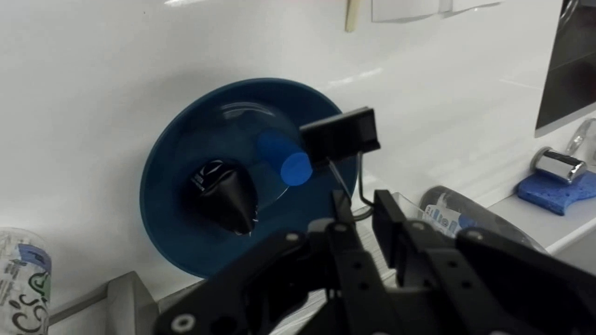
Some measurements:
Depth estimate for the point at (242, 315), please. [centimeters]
8.7 centimeters
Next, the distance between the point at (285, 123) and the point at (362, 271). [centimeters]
24.4 centimeters
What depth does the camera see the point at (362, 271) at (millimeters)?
94 millimeters
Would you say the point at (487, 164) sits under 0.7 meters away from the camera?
Yes
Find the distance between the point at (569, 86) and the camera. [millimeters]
551 millimeters
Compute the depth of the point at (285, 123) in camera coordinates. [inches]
12.8 inches
